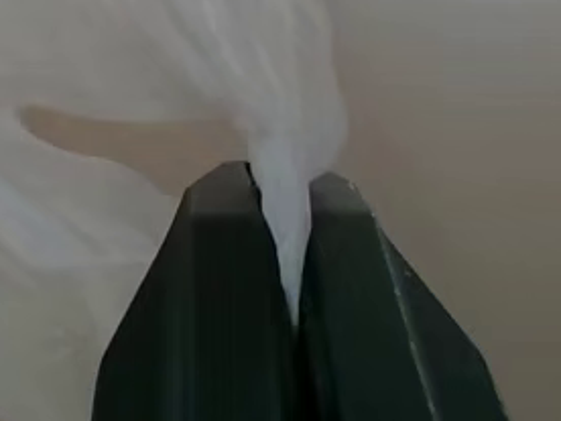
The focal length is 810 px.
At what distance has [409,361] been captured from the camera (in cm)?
6.5

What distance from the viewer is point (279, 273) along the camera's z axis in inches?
2.75

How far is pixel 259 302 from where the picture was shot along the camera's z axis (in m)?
0.07

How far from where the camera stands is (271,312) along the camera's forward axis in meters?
0.07

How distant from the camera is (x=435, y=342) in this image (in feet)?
0.22

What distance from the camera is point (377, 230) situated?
76 mm

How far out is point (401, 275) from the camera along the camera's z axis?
0.238ft

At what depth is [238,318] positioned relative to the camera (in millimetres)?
65

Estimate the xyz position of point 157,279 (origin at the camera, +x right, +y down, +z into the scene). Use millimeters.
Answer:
(-11, 6, 70)

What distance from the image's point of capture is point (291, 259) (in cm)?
7.2
